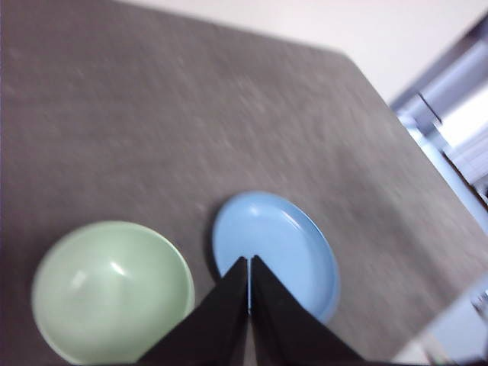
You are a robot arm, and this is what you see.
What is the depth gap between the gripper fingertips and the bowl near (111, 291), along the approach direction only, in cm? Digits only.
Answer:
19.2
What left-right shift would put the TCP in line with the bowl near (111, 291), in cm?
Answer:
left: 14.4
